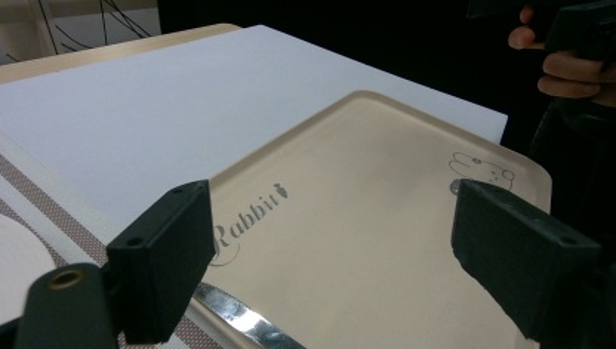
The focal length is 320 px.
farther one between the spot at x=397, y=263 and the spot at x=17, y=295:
spot at x=397, y=263
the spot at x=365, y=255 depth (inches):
10.2
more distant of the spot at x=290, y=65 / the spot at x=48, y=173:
spot at x=290, y=65
